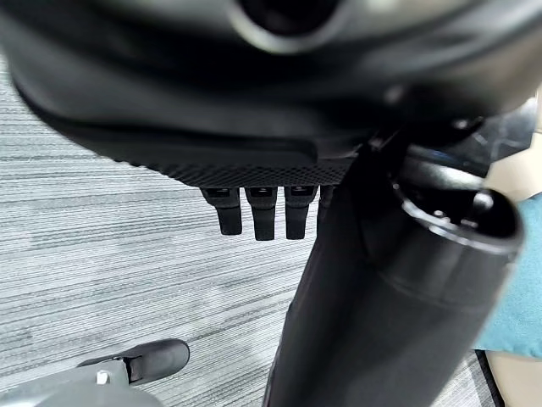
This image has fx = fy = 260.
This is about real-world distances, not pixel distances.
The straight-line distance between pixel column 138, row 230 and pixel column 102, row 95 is 58.9 centimeters.
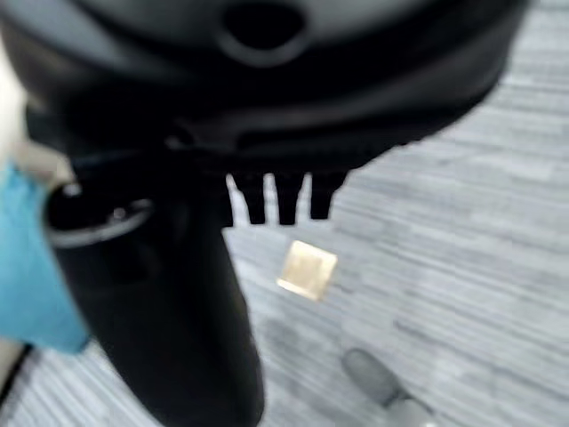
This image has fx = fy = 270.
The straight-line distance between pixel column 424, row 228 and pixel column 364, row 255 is 15.3 centimeters.
